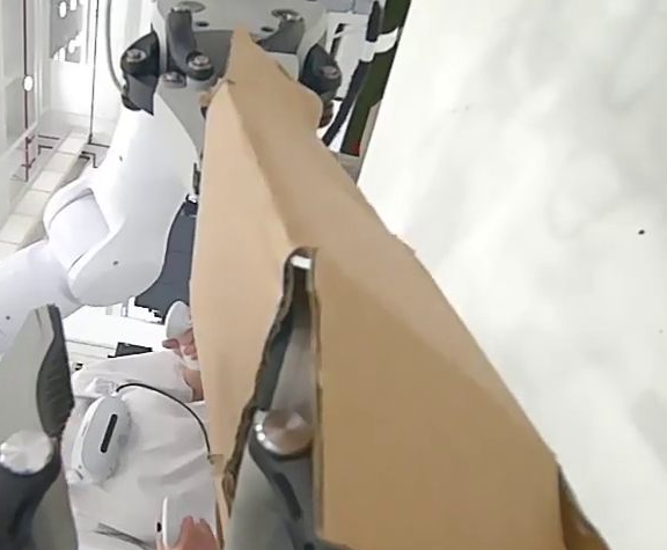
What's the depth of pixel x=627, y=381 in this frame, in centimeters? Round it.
29

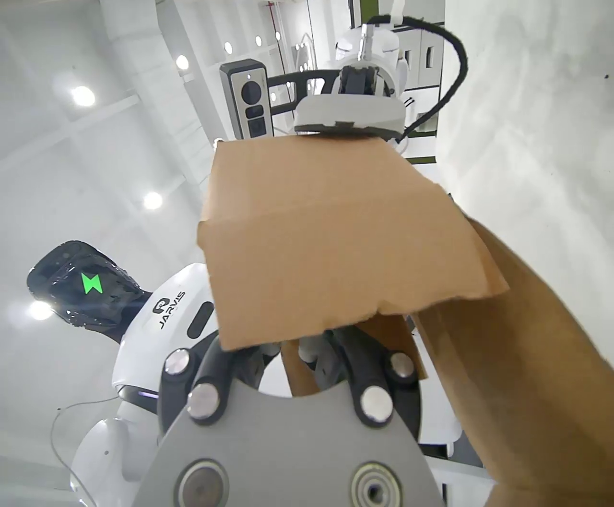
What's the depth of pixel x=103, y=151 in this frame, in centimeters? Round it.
349

